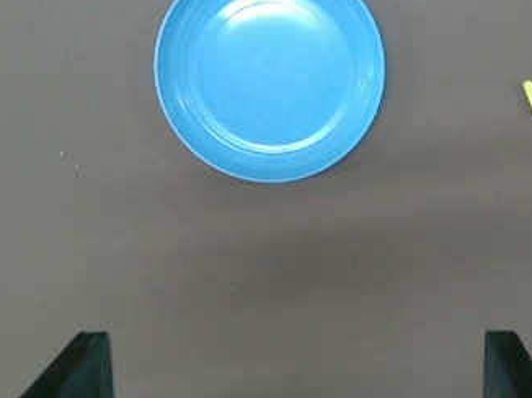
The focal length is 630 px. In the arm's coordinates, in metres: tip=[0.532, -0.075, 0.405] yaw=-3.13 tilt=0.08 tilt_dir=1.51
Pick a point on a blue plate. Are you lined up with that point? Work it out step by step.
Blue plate: at (271, 59)
Spot straight below the gripper: (330, 100)
Error right in the image ≈ -0.052 m
Error up in the image ≈ 0.037 m
Image right, in the arm's axes = (cos(yaw), sin(yaw)) = (cos(-3.13), sin(-3.13)) = (-1.000, -0.012)
Image up, in the arm's axes = (-sin(yaw), cos(yaw)) = (0.012, -1.000)
Move = error right × image right + error up × image up = -0.052 × (-1.000, -0.012) + 0.037 × (0.012, -1.000) = (0.052, -0.036) m
Target = tip + move = (0.532, -0.075) + (0.052, -0.036) = (0.584, -0.111) m
Distance to move = √(0.052² + (-0.036)²) = 0.063 m
Lined up (within 0.02 m)? 0.063 ≥ 0.02, so no
